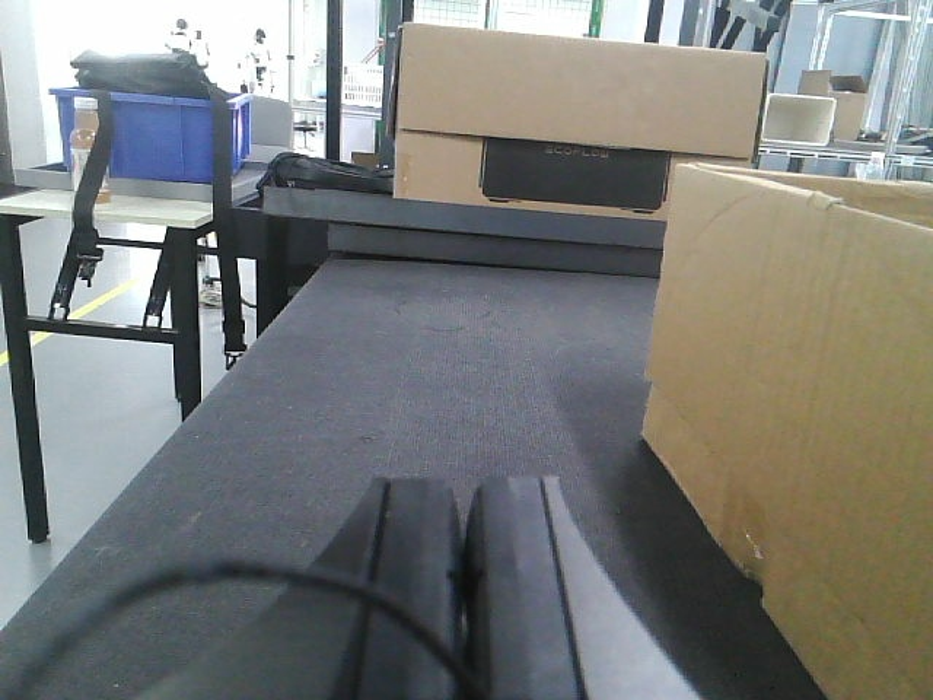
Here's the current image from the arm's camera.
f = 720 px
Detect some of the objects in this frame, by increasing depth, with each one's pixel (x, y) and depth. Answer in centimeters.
1. brown cardboard box: [790, 360], 32.7 cm
2. brown cardboard box: [586, 101], 100.7 cm
3. clear plastic bottle: [86, 118], 142.3 cm
4. black bag: [180, 75], 148.6 cm
5. blue plastic bin: [155, 137], 151.8 cm

